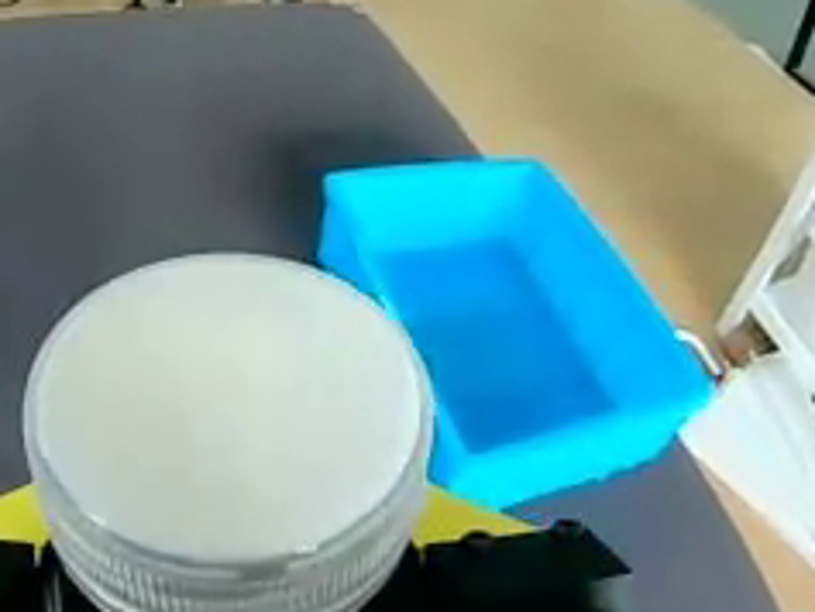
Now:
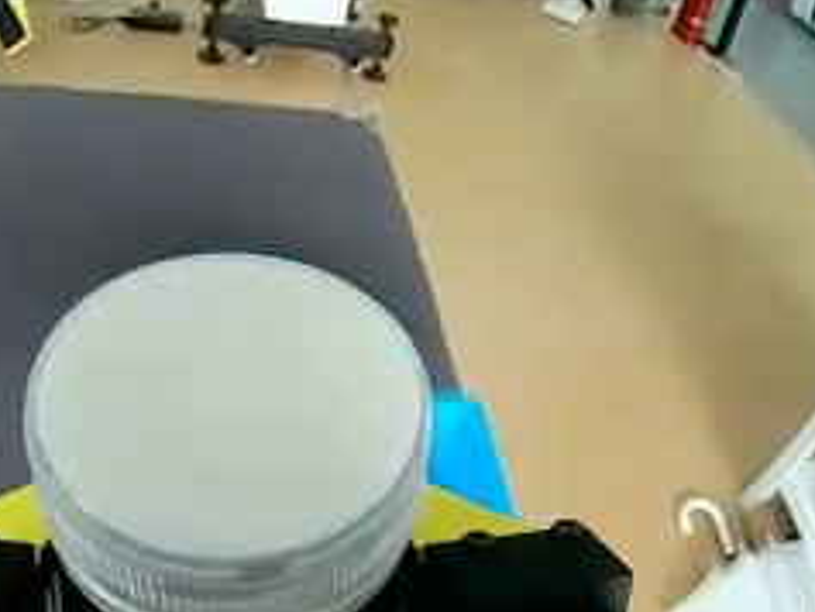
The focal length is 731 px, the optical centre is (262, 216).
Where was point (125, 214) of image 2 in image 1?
[185, 98]
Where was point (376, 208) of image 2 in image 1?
[391, 76]
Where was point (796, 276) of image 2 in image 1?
[722, 133]
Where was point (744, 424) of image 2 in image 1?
[704, 262]
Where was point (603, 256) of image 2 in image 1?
[541, 135]
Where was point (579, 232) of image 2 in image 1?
[514, 117]
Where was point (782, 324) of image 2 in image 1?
[718, 176]
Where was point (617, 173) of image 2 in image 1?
[538, 62]
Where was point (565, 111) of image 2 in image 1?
[478, 13]
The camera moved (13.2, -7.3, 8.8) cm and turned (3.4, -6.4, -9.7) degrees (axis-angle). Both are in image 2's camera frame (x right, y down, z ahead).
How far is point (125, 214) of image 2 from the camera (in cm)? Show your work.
Match in image 1: (185, 98)
Lens distortion: small
With the camera's turn undone = (185, 98) rotated by (-3.4, 6.4, 9.7) degrees = (284, 138)
Disparity in x = 284 − 125 = 159 px
Pixels from centre = 284 − 262 = 22 px
Depth = (focal length × move right − pixels from centre × move ahead) ÷ disparity = (731 × 13.2 − 22 × 8.8) ÷ 159 = (9649.2 − 193.6) ÷ 159 = 9455.6 ÷ 159 = 59.5 cm
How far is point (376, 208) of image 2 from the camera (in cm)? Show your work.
Match in image 1: (391, 76)
Lens distortion: small
With the camera's turn undone = (391, 76) rotated by (-3.4, 6.4, 9.7) degrees = (494, 148)
Disparity in x = 494 − 376 = 118 px
Pixels from centre = 494 − 262 = 232 px
Depth = (focal length × move right − pixels from centre × move ahead) ÷ disparity = (731 × 13.2 − 232 × 8.8) ÷ 118 = (9649.2 − 2041.6) ÷ 118 = 7607.6 ÷ 118 = 64.5 cm
